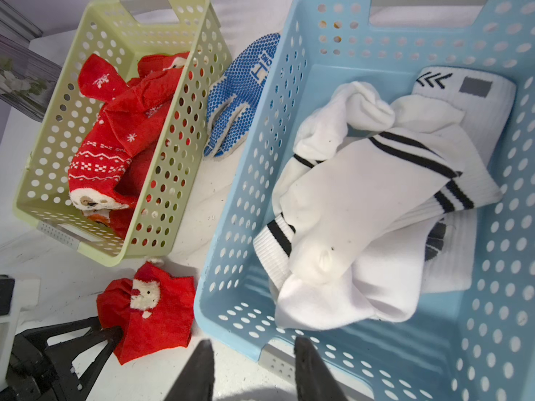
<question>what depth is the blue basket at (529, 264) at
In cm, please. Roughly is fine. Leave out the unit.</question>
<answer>15</answer>
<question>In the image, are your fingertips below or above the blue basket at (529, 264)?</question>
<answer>below</answer>
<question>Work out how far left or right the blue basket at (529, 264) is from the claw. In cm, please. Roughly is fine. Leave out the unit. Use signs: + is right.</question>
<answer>+17</answer>
